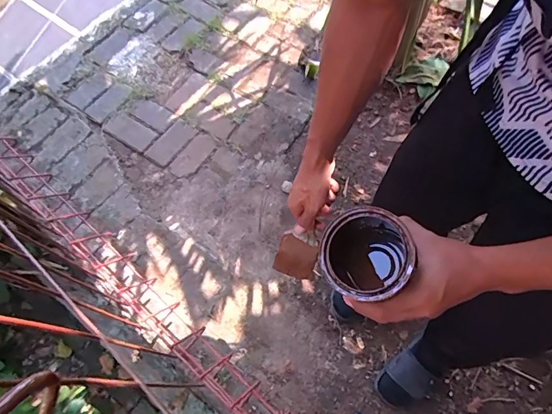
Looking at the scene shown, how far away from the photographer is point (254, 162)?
4.825 ft

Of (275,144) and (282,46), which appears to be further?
(282,46)

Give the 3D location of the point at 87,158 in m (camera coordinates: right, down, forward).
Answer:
(-0.698, -0.179, 1.515)

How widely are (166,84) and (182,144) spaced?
12.54 inches

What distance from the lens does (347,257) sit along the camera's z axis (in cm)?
57.3

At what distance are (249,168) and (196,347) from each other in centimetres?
63.8

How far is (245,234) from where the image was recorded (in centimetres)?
135.9

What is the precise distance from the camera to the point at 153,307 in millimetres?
1236

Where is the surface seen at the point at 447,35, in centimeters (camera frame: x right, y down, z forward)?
(71.0, -71.0, 164.5)

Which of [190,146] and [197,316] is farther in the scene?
[190,146]

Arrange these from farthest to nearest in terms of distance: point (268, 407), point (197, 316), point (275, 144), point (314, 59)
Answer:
point (314, 59) > point (275, 144) > point (197, 316) > point (268, 407)

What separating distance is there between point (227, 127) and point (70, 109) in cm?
63.2

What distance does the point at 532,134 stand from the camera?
452 millimetres

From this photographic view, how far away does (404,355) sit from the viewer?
110.8 centimetres

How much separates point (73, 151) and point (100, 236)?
43.0 centimetres

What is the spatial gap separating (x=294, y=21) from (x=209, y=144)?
28.25 inches

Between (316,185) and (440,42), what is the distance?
1.33 m

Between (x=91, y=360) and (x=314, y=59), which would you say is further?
(x=91, y=360)

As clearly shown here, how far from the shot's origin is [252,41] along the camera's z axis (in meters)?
1.75

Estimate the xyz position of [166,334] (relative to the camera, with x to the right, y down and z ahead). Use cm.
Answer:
(-29.1, 34.0, 108.3)

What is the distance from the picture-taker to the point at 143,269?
4.257 ft

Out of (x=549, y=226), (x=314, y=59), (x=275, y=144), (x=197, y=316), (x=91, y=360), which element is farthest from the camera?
(x=91, y=360)

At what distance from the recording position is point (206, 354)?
1.15 metres
